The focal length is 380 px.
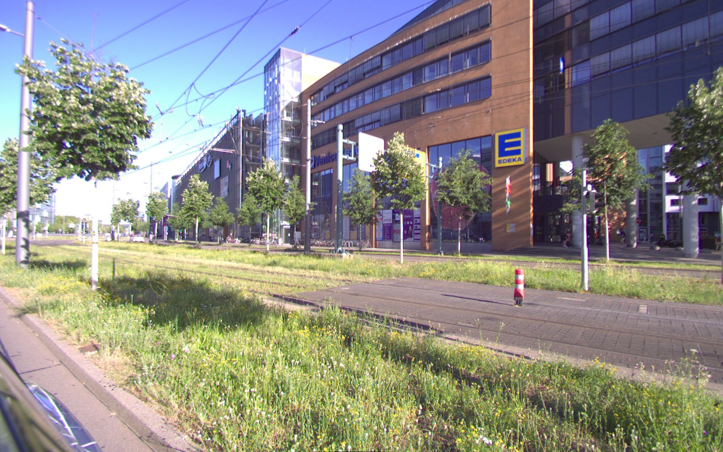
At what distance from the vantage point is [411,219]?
131 ft

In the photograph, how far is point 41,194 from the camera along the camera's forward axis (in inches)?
639

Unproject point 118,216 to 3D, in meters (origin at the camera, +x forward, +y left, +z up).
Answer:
(56.97, 35.94, 1.29)

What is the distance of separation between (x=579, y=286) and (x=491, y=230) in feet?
76.2

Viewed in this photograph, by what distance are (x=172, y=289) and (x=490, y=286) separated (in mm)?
9294

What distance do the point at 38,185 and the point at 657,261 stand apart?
33.9 meters

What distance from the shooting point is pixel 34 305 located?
6.68 metres

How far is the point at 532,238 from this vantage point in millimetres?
31507

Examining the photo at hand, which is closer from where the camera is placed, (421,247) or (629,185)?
(629,185)

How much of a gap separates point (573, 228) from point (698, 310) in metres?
26.0

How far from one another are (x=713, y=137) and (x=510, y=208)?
21547mm

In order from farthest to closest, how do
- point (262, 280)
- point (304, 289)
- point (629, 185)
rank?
point (629, 185) → point (262, 280) → point (304, 289)

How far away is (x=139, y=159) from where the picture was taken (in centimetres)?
970

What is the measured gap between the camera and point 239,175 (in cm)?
6802

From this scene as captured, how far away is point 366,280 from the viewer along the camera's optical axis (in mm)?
13849

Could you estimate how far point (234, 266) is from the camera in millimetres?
19805

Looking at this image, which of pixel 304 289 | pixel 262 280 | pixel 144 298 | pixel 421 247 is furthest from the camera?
pixel 421 247

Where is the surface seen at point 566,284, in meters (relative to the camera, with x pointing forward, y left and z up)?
(10.99, -6.16, -1.70)

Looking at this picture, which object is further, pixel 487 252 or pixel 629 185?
pixel 487 252

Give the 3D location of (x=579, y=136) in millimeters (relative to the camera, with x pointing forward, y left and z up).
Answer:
(31597, -18822, 7197)

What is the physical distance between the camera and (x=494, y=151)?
33423mm

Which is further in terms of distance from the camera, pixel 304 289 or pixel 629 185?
pixel 629 185

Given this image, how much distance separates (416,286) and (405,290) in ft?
3.16
